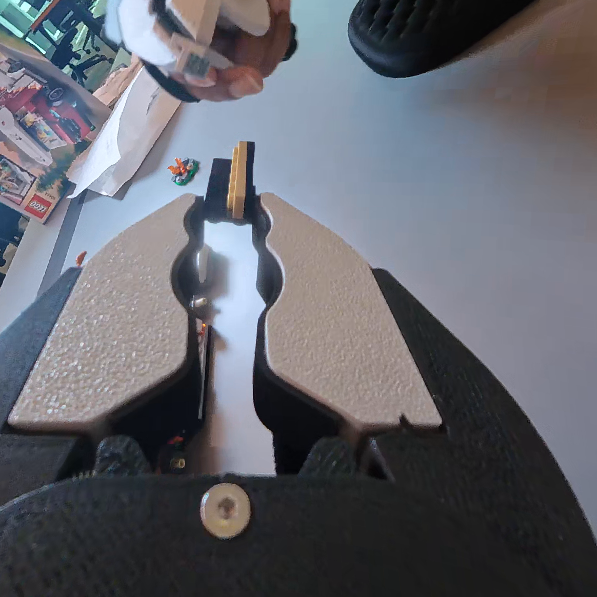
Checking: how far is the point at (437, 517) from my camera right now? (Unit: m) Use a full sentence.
The z-distance from the camera to the point at (437, 517) is 0.059 m.
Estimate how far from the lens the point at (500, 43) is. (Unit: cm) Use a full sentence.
Measured from the camera, the point at (500, 43) is 25.8 cm away.
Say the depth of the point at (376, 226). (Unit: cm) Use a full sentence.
The estimated depth of the point at (376, 226) from the camera is 25.8 cm.
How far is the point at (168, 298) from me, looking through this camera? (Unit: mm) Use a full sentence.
The camera sees the point at (168, 298) at a depth of 84 mm.
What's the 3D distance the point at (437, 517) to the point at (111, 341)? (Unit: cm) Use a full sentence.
The point at (437, 517) and the point at (111, 341) sit about 5.6 cm from each other.
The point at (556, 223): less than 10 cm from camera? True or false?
False.
